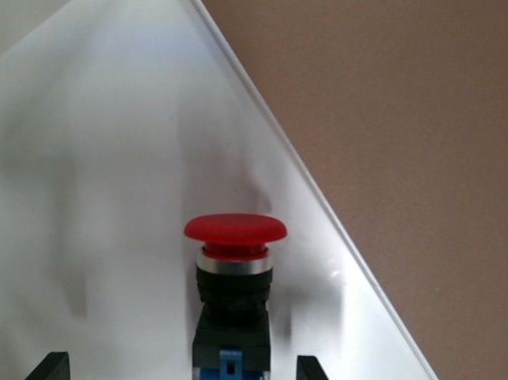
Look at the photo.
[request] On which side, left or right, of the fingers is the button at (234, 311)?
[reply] Right
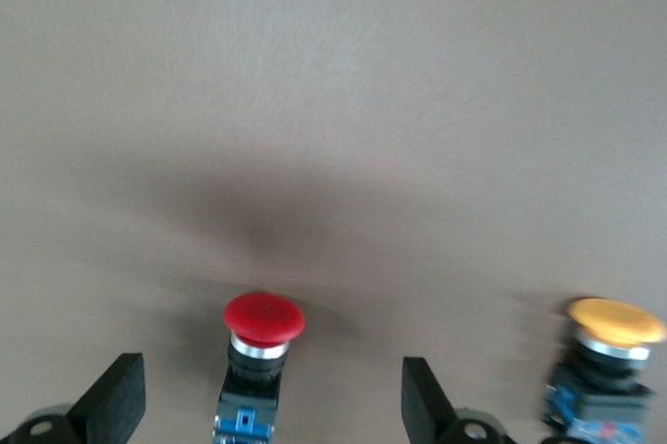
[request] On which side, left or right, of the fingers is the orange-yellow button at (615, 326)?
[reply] Right
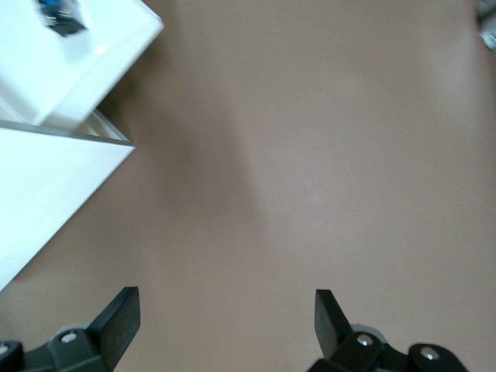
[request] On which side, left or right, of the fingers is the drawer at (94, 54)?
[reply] Left
